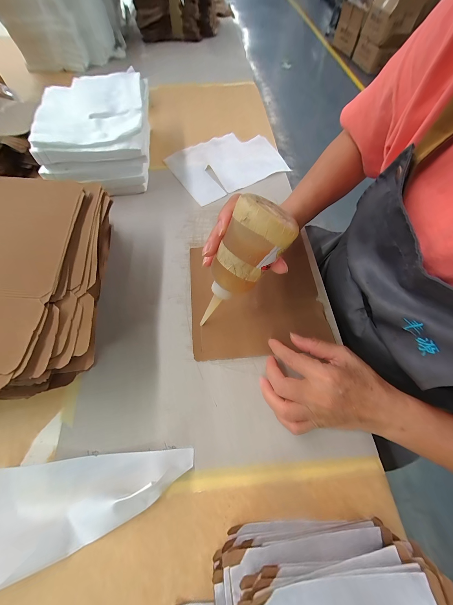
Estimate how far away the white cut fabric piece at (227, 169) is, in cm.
47.7
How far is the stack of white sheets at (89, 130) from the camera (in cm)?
44.4
